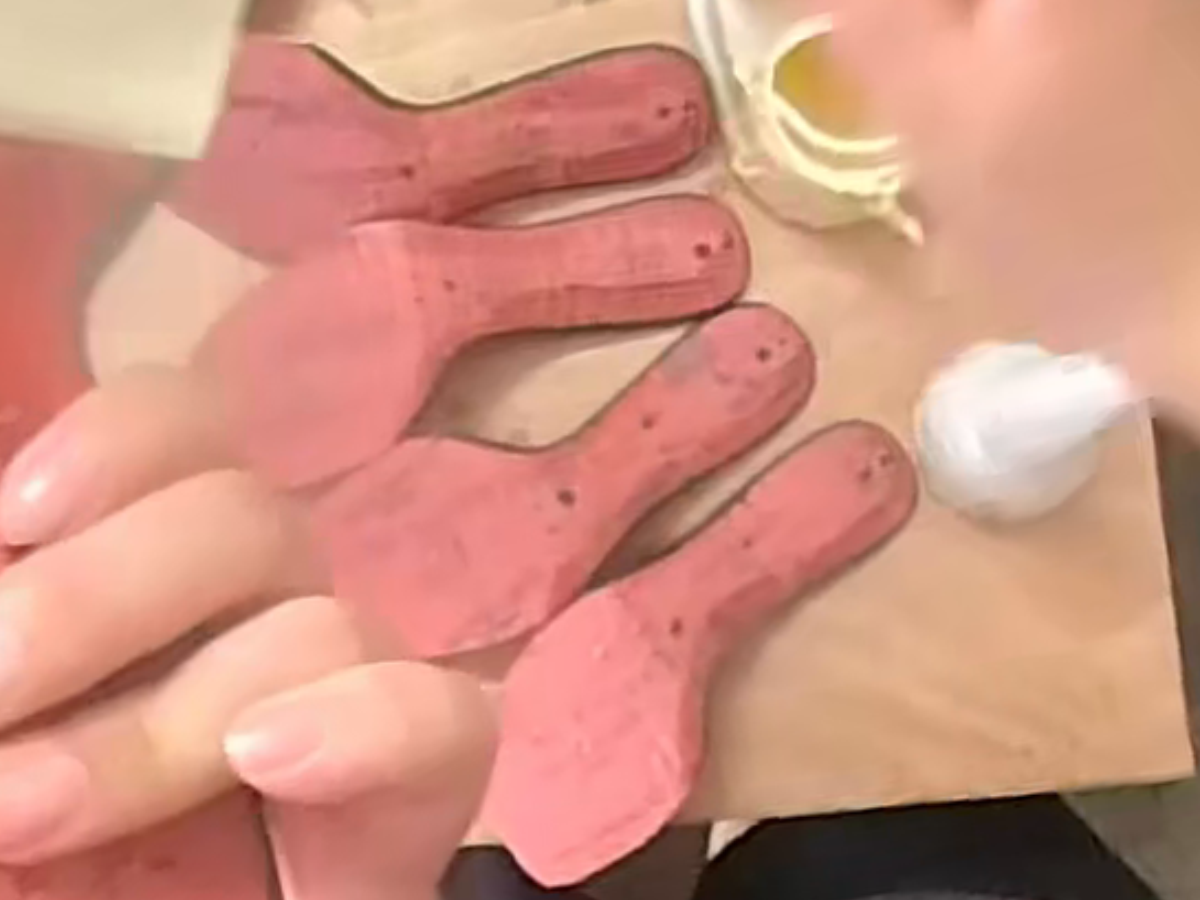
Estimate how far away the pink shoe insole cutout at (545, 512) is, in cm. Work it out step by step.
Edge pixels: (333, 578), (813, 382)
Physical size ~ 20.0 cm
Apparent size = sqrt((813 - 333)**2 + (578 - 382)**2) = 518 px
Focal length ~ 1570 px
Distance from the camera = focal length * physical size / apparent size = 1570 * 20.0 / 518 = 60.6 cm
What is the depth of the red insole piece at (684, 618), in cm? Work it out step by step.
Edge pixels: (875, 427), (526, 875)
Physical size ~ 21.7 cm
Apparent size = sqrt((875 - 526)**2 + (875 - 427)**2) = 568 px
Distance from the camera = focal length * physical size / apparent size = 1570 * 21.7 / 568 = 60.0 cm
